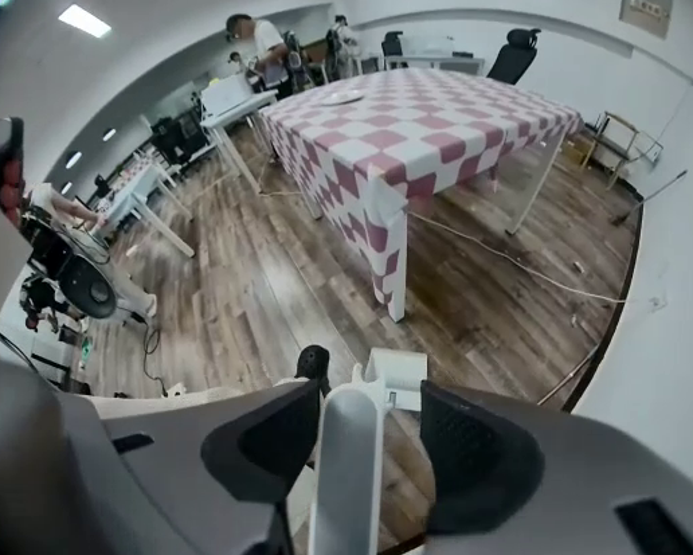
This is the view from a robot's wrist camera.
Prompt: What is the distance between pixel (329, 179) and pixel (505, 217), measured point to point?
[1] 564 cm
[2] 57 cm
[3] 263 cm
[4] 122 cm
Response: [4]

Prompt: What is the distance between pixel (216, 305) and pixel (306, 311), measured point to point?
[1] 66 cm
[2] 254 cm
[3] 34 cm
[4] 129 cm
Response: [1]

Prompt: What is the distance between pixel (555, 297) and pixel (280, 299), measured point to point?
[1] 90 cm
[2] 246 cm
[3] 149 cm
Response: [3]

